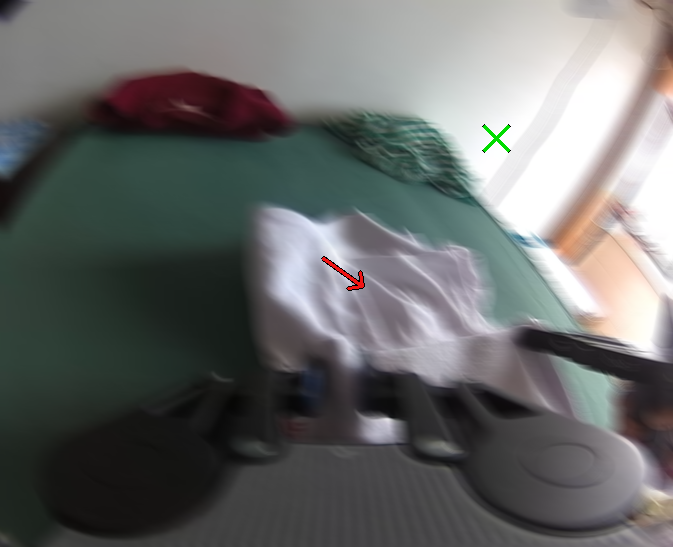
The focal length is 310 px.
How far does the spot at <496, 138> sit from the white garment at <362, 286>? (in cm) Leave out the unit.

79.2

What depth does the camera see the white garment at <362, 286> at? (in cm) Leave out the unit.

25.2

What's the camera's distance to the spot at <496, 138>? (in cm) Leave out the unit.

77.2

